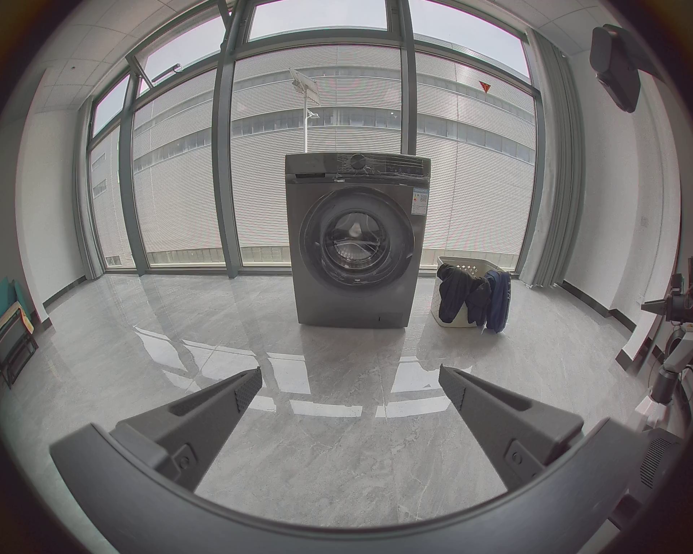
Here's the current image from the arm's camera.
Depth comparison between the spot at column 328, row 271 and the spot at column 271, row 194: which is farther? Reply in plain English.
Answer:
The spot at column 271, row 194 is further away.
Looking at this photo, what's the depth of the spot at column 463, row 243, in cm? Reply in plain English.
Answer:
Approximately 159.0cm.
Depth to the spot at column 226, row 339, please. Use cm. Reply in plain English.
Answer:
Maybe 86.4cm.
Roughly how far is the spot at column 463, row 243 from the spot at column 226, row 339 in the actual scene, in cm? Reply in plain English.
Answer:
Estimated: 199.6cm.
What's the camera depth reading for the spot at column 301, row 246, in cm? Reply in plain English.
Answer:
It's roughly 78.7cm from the lens.
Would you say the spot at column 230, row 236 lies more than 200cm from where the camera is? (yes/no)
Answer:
No.
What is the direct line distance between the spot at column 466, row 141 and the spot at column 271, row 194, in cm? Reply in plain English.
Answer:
Around 171.7cm, point to point.
